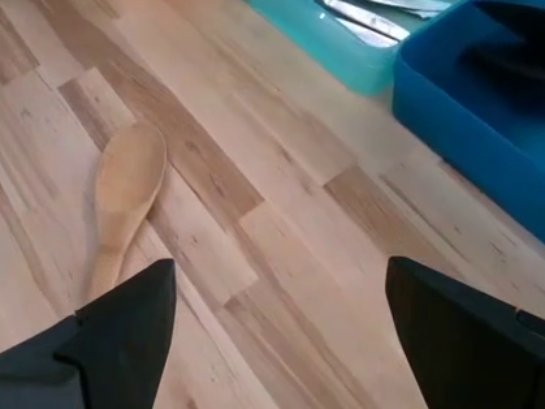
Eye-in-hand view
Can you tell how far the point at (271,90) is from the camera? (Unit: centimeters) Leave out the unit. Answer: 40.4
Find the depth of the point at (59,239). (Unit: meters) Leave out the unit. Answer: 0.337
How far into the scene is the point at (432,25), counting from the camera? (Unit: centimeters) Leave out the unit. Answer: 34.3
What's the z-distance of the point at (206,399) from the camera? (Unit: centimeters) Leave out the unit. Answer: 28.6
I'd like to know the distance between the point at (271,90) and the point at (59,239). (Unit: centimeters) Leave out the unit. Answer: 23.2
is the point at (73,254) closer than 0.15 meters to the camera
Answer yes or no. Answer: No.
